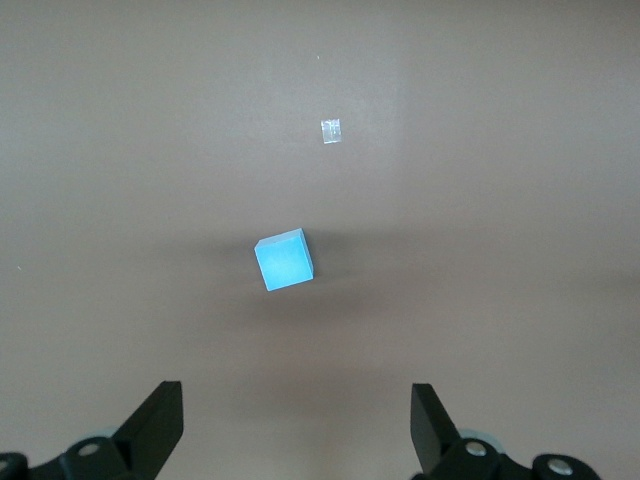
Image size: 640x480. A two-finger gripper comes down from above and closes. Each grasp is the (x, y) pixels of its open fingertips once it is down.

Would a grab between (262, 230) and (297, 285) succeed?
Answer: Yes

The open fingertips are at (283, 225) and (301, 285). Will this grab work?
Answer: Yes

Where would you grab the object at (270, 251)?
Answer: [[256, 265], [315, 248]]

